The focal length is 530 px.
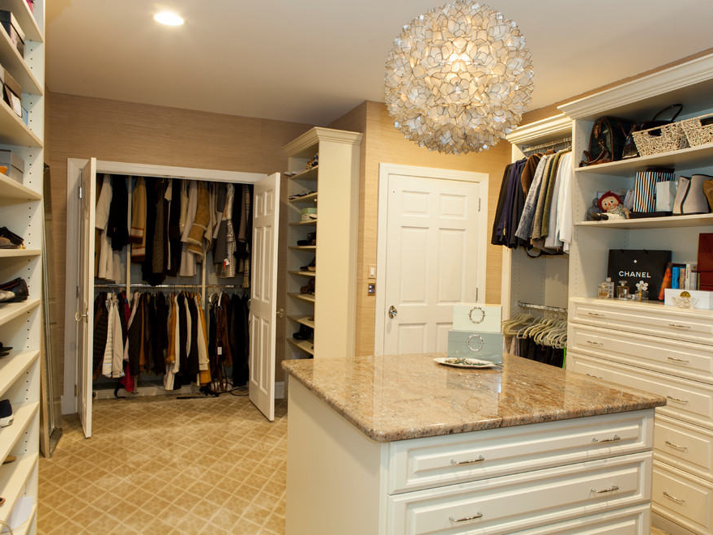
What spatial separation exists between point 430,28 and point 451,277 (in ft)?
9.46

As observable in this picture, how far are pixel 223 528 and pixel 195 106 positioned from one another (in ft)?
11.3

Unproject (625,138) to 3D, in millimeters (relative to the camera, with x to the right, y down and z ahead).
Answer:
(1633, -783, 3153)

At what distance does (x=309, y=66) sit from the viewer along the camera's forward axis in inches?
140

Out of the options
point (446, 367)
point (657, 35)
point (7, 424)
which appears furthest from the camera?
point (657, 35)

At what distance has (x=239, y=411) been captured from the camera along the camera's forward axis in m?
4.57

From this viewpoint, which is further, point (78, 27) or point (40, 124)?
point (78, 27)

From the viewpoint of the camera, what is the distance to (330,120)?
16.3 ft

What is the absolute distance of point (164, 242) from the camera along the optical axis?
4.90m

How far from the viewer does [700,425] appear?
2.51 metres

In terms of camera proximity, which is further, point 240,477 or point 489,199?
point 489,199

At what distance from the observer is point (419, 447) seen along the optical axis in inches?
60.3

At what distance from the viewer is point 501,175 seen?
4663 mm

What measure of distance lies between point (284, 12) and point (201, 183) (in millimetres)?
2550

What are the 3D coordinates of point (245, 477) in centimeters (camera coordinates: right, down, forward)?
(-68, 128, 325)

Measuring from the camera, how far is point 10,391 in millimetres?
2063

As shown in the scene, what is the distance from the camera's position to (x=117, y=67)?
373 cm

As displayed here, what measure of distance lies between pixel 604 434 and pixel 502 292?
231 cm

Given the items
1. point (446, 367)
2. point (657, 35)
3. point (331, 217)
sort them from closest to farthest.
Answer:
point (446, 367) < point (657, 35) < point (331, 217)

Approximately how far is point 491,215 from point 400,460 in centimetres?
341

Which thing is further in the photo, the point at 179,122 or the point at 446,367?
the point at 179,122

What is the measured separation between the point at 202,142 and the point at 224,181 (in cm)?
40

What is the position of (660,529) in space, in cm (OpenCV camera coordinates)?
(159, 137, 272)
